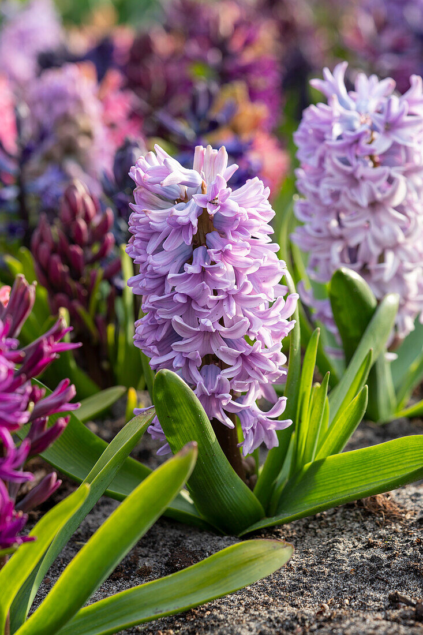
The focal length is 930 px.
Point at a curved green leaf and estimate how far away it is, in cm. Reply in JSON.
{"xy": [93, 497], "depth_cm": 40.3}
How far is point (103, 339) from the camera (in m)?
0.59
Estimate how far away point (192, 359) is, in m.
0.40
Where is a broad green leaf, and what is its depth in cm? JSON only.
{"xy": [288, 413], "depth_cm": 44.7}
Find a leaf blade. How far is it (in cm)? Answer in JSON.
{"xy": [212, 461], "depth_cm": 41.0}
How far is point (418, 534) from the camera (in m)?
0.45
